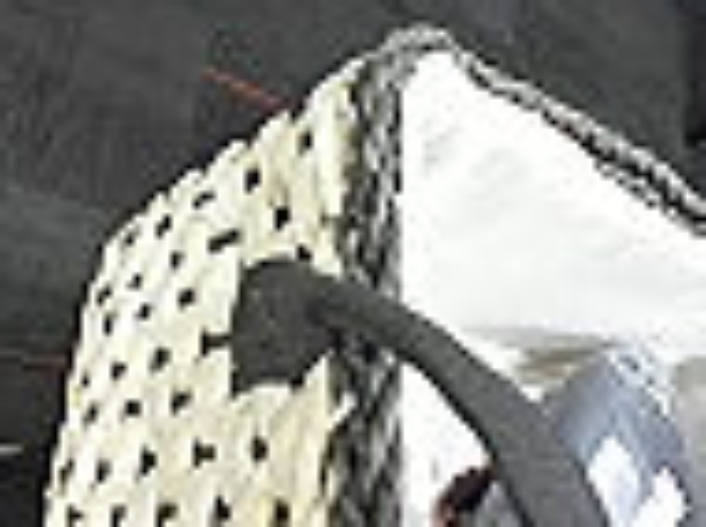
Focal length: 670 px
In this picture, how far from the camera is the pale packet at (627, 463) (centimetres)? 35.6 centimetres.
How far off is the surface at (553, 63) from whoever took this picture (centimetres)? 147.1 centimetres.
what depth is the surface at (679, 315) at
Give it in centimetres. 36.9 centimetres.
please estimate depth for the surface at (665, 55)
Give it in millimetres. 1808 millimetres.
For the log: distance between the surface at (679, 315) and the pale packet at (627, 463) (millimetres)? 90 millimetres.
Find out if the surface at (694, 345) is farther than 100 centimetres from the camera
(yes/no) No.
